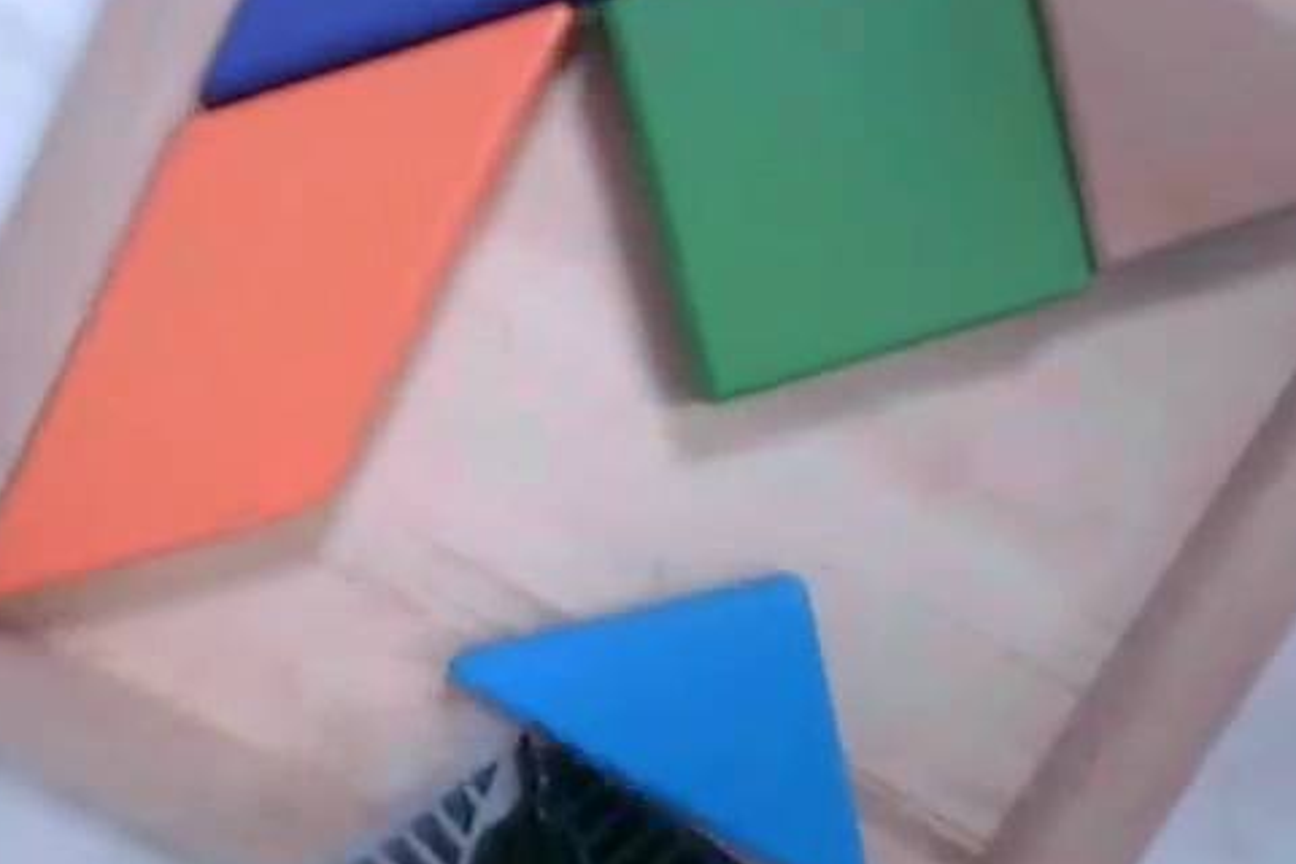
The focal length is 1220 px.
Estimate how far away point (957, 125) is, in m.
0.121
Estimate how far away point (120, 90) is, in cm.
12.3
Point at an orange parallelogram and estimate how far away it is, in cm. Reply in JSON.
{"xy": [295, 233], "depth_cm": 12.5}
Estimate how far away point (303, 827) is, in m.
0.135
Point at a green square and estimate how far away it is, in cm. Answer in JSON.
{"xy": [841, 95], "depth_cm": 12.1}
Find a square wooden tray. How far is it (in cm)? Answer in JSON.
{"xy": [1057, 522], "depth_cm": 13.0}
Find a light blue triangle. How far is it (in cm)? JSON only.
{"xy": [692, 697], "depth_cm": 13.0}
